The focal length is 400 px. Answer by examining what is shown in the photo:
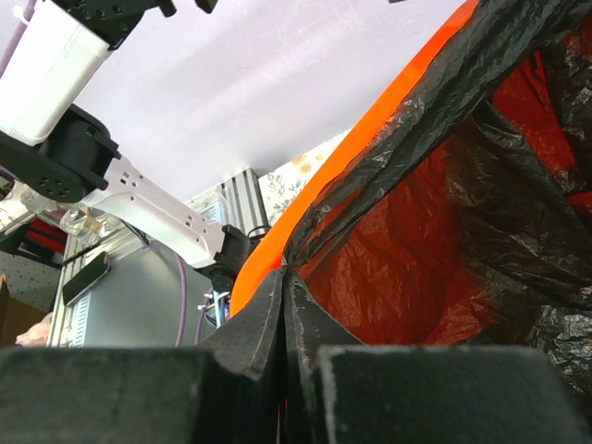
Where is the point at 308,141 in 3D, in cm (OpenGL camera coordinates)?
(2.7, 18.0, -89.5)

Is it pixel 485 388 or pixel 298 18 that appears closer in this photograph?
pixel 485 388

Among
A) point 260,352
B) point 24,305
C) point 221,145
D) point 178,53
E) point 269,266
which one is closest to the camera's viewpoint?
point 260,352

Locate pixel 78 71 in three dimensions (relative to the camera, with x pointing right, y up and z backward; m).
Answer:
(-0.183, 0.126, -0.330)

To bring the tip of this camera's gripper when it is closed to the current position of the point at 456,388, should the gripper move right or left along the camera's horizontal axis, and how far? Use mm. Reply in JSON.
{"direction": "right", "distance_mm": 18}

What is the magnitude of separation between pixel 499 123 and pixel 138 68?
623 millimetres

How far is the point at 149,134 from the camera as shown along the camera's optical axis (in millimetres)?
790

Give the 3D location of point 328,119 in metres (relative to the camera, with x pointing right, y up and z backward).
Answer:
(0.070, 0.220, -0.865)

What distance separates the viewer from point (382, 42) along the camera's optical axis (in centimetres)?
76.1

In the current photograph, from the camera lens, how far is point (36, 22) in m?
0.30

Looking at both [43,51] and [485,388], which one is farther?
[43,51]

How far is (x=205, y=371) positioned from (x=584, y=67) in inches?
11.45

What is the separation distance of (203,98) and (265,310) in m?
0.73

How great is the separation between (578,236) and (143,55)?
0.67 meters

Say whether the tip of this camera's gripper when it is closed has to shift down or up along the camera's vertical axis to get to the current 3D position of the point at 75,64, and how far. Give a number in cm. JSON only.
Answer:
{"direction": "up", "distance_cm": 15.0}

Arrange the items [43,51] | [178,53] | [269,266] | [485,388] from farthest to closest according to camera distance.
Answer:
[178,53] > [43,51] > [269,266] > [485,388]

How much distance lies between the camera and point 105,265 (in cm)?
94.1

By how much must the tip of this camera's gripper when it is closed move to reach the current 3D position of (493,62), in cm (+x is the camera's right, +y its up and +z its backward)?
(8.4, 8.4, -1.4)

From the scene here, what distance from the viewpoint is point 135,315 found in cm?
81.1

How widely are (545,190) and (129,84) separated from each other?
67.4 cm

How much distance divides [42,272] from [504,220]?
2573mm

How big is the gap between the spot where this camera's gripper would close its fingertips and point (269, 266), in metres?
0.07

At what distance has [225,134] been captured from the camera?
0.83 meters

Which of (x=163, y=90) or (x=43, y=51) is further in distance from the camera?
(x=163, y=90)

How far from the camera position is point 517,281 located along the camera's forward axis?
31.3cm

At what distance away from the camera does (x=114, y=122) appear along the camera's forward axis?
0.75m

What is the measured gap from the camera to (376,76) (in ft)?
2.67
